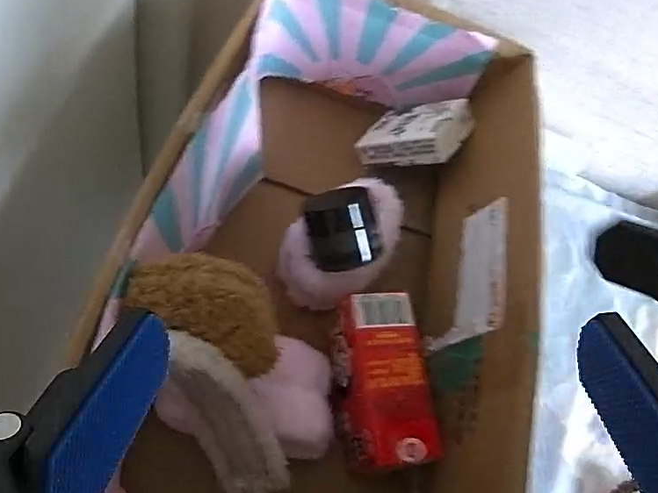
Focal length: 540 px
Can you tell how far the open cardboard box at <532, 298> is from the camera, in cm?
23.9 cm
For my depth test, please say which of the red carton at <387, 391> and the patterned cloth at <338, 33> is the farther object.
the patterned cloth
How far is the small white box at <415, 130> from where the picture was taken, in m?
0.345 m
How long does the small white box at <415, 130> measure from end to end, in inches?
3.1 in
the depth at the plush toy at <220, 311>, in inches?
8.2 in
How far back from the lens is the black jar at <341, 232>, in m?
0.271 m
